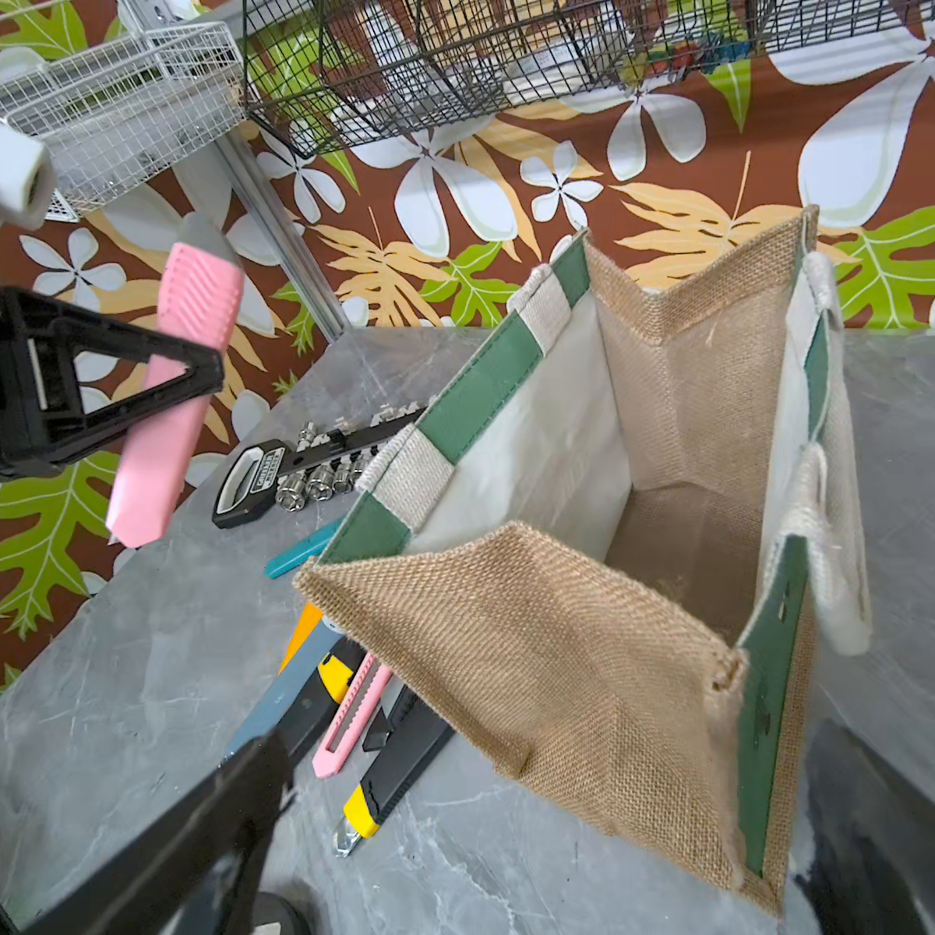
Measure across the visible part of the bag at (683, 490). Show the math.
Physical span ~ 30.6 cm
Edge pixels: (518, 780), (819, 254)
Span in the image = sqrt((819 - 518)**2 + (780 - 254)**2) = 606 px
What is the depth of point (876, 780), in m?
0.077
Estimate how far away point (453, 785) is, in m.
0.370
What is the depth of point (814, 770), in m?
0.088
